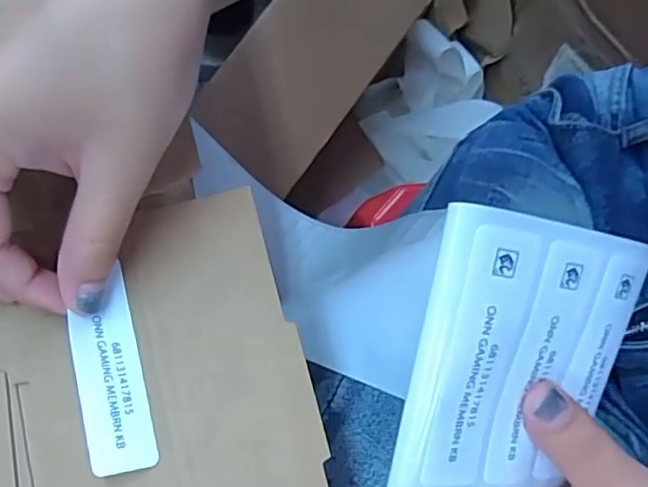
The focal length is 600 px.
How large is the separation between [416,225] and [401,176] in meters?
0.64

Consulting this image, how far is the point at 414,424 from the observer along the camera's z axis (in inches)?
6.79

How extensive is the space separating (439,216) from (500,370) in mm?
174

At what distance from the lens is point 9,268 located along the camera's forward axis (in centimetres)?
17.9

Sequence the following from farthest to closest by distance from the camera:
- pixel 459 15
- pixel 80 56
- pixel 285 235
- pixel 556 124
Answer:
pixel 459 15, pixel 285 235, pixel 556 124, pixel 80 56

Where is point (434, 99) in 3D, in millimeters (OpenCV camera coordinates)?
(179, -232, 1119)

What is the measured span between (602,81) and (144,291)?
360 millimetres

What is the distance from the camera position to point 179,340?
20.6 cm

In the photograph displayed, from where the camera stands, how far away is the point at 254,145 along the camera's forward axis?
69.3cm

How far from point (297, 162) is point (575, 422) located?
0.57 metres

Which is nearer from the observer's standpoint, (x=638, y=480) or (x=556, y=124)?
(x=638, y=480)

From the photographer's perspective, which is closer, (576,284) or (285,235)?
(576,284)

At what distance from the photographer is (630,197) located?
0.40m

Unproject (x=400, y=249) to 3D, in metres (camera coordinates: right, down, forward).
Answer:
(0.042, 0.006, 0.356)

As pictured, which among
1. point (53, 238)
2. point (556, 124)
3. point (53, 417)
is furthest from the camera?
point (556, 124)

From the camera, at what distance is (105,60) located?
169mm

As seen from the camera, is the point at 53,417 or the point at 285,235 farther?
the point at 285,235

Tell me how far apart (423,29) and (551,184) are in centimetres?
68.4

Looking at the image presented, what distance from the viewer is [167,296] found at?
0.690 feet

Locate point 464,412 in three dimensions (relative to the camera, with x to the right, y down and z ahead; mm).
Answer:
(41, 50, 177)

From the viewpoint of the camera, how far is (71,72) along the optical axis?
0.542 ft

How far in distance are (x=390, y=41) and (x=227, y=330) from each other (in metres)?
0.63

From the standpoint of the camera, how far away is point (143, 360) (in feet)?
0.66
